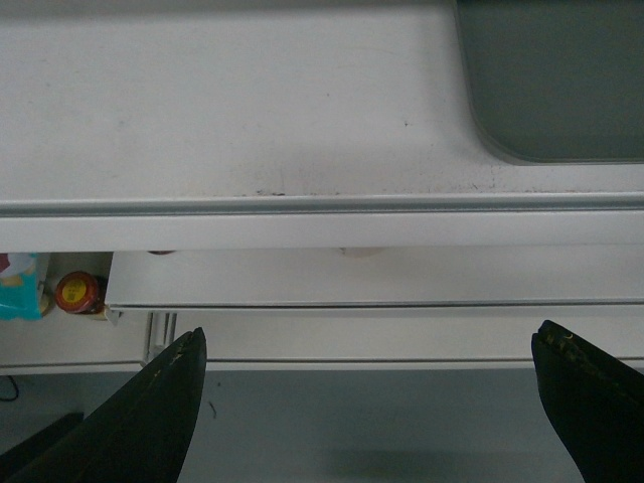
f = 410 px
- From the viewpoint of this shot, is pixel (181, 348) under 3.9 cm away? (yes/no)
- no
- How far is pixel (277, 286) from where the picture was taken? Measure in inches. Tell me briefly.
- Pixel (277, 286) appears at a camera distance of 20.0 in.
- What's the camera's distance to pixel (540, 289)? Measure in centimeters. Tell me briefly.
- Along the camera's viewing axis, pixel (540, 289) is 49.2 cm out.
